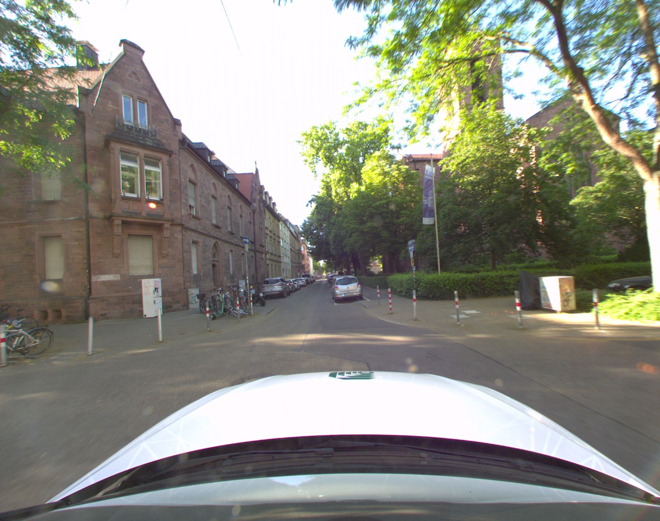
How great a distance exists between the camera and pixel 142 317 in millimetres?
13502

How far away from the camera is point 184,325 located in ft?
35.1

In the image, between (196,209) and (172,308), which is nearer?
(172,308)

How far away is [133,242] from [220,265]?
754 cm

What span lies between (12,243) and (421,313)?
18.2m

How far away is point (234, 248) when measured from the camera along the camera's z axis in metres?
24.7

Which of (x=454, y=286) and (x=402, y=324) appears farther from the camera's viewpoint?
(x=454, y=286)

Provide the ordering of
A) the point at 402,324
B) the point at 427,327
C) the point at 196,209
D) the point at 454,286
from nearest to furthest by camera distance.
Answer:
the point at 427,327 → the point at 402,324 → the point at 454,286 → the point at 196,209

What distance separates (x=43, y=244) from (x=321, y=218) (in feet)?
79.5

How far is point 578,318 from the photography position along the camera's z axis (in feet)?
23.1

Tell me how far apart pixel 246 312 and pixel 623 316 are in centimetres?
1263

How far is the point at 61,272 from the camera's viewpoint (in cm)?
1356

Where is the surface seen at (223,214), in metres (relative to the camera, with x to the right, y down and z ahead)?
(-8.32, -3.57, 22.51)

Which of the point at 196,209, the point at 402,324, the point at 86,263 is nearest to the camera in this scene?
the point at 402,324

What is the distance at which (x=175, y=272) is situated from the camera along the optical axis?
1513 cm

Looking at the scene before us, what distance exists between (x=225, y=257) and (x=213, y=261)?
163 centimetres

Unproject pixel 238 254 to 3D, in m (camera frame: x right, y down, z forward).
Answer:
(-8.20, -0.53, 25.86)

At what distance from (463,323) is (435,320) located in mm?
896

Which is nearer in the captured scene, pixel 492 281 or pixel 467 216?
pixel 492 281

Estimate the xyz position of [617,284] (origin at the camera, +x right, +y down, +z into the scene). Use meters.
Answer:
(10.44, 0.87, 9.30)

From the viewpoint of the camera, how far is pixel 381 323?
847cm

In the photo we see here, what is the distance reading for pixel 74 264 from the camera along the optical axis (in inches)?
523

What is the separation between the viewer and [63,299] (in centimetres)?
1310
